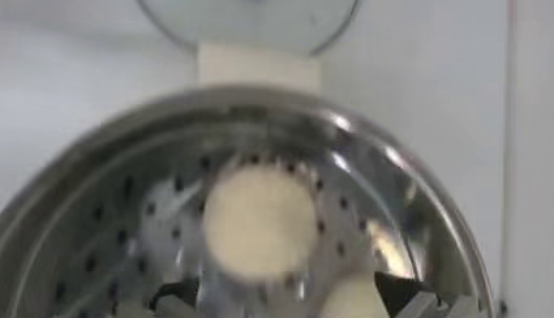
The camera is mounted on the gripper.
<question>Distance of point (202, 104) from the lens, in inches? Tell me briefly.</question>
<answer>The distance from the camera to point (202, 104) is 9.2 inches.</answer>
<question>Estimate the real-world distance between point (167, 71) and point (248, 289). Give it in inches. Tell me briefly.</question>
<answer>The straight-line distance between point (167, 71) and point (248, 289) is 10.6 inches.</answer>
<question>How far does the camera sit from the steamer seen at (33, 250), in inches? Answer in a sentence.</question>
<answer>In this image, the depth of the steamer seen at (33, 250) is roughly 10.2 inches.</answer>
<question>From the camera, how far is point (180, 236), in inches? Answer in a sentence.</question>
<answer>In this image, the depth of point (180, 236) is roughly 11.3 inches.</answer>
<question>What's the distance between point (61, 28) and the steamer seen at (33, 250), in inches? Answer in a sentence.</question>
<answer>Between point (61, 28) and the steamer seen at (33, 250), the distance is 11.0 inches.</answer>
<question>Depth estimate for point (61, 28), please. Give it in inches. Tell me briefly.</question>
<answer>The distance between the lens and point (61, 28) is 17.6 inches.</answer>
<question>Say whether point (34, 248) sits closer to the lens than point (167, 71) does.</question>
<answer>Yes</answer>
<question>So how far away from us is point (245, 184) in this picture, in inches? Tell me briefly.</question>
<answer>The depth at point (245, 184) is 11.1 inches.</answer>
